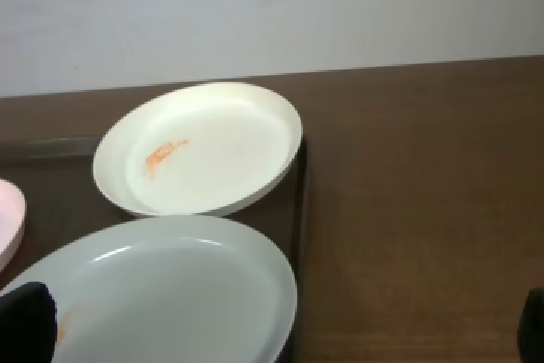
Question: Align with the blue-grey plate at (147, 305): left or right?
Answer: Left

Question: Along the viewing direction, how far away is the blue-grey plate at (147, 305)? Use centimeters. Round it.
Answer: 32 centimetres

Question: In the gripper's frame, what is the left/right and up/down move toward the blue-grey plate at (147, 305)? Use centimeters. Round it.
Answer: Left by 9 centimetres; down by 16 centimetres

